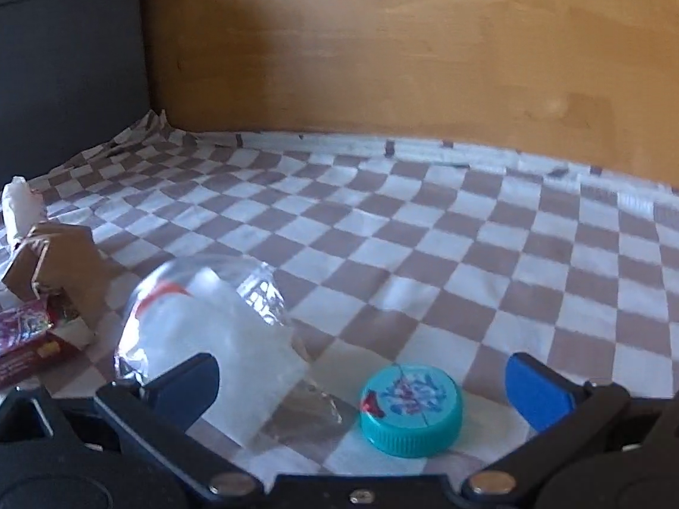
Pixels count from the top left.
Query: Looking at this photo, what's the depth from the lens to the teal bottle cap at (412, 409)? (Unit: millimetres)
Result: ~187 millimetres.
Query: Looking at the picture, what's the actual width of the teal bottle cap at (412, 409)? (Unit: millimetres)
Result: ~47 millimetres.
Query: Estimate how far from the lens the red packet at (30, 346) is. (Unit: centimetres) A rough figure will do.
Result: ~21 centimetres.
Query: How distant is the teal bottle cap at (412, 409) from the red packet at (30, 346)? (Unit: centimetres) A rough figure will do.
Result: ~23 centimetres.
